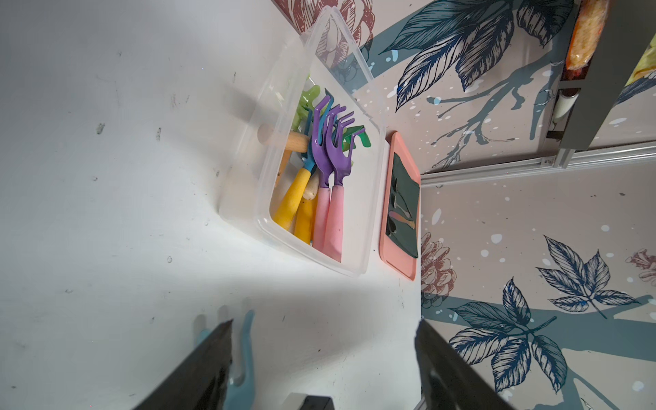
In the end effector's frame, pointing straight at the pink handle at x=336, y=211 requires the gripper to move down.
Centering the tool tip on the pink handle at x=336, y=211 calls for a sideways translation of 0.6 inches to the right.
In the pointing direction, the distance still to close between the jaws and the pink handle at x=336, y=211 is 8.3 inches.
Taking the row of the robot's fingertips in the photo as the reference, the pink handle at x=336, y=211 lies above it.
